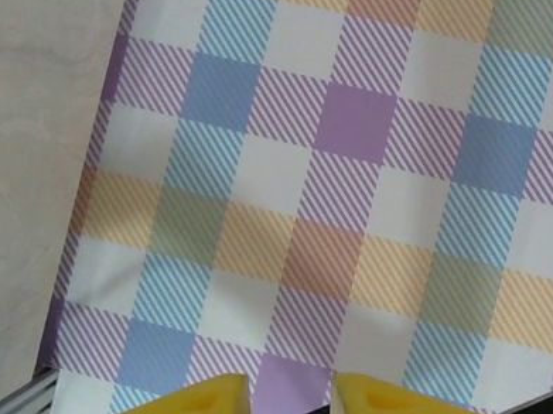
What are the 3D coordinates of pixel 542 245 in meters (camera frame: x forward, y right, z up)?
(0.679, 0.328, -0.047)

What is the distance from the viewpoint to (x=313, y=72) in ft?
2.288

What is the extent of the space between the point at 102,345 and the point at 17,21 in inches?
16.83

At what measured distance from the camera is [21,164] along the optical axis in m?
0.512

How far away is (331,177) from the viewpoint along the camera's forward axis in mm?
698

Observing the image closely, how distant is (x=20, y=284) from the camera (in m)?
0.567

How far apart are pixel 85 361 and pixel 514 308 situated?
54.6 centimetres

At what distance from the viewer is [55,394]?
727mm

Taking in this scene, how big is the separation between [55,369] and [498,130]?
64.0 centimetres

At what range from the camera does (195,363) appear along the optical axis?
71.5 centimetres

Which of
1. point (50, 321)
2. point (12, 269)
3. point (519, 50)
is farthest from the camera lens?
point (50, 321)

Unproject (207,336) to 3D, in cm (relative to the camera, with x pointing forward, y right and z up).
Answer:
(71.3, -8.8, -16.5)

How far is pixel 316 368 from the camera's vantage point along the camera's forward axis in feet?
2.309

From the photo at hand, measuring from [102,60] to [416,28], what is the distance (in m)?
0.382

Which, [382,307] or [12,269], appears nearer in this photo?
[12,269]

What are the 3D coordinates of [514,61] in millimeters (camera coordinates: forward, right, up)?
(678, 296, 181)

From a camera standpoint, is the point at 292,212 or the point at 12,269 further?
the point at 292,212

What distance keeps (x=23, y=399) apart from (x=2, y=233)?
0.234 m

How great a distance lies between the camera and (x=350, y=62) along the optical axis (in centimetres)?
69.4

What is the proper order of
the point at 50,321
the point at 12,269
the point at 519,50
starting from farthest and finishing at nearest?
the point at 50,321, the point at 519,50, the point at 12,269

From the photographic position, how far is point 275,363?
0.707 metres

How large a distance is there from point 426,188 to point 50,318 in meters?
0.509

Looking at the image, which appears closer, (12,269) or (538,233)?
(12,269)
